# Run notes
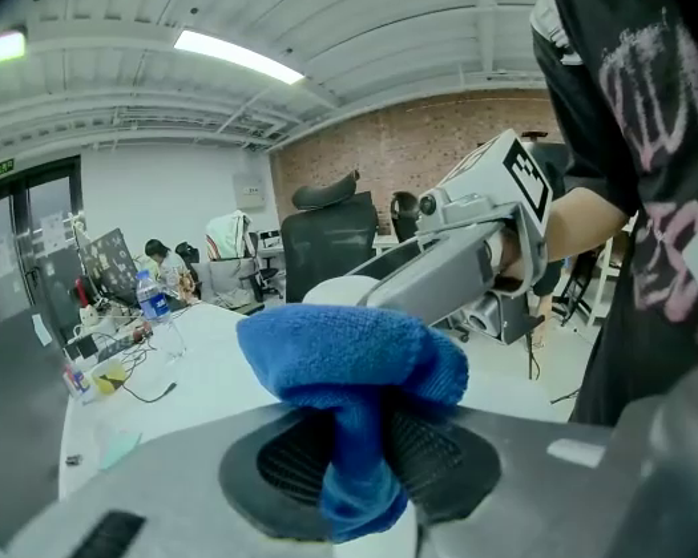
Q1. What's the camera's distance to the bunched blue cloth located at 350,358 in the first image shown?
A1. About 0.07 metres

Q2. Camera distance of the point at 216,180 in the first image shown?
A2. About 2.82 metres

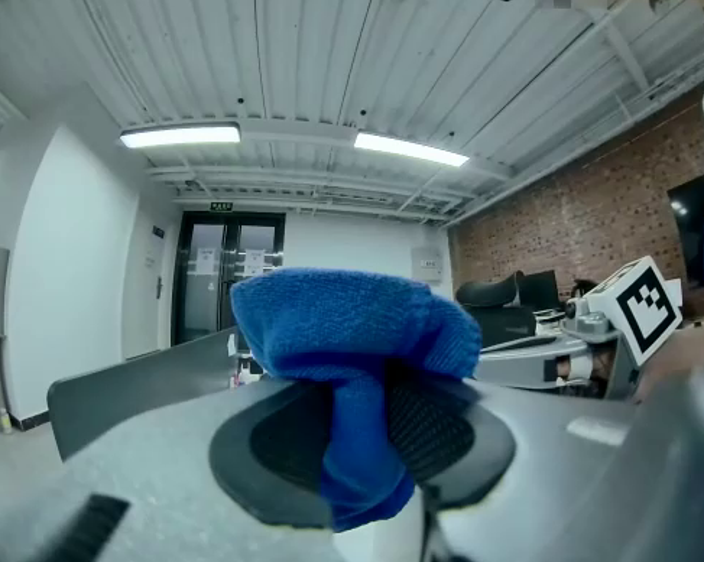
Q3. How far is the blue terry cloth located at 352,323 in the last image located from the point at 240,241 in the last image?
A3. About 3.93 metres

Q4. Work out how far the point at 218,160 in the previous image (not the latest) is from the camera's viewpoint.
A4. About 2.79 metres

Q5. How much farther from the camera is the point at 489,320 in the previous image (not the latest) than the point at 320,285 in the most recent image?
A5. 0.06 metres

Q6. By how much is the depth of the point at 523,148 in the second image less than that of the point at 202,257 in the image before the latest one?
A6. 0.75 metres

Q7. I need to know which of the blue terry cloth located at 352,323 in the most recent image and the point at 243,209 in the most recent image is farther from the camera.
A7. The point at 243,209 in the most recent image

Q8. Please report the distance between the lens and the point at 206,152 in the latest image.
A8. About 2.14 metres

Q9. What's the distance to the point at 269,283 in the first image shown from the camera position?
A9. About 3.54 metres

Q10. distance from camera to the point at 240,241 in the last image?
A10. About 3.45 metres

